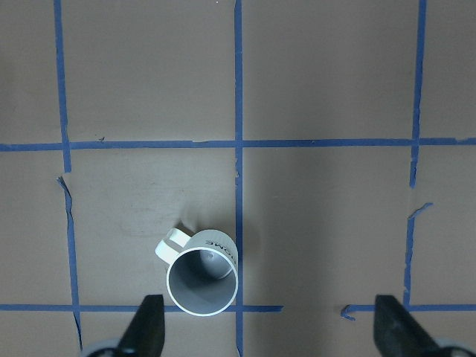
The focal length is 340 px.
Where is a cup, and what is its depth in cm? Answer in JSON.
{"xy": [202, 271], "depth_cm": 49.3}
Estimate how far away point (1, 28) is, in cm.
45.9
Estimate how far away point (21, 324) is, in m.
0.509
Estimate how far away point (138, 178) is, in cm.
48.1
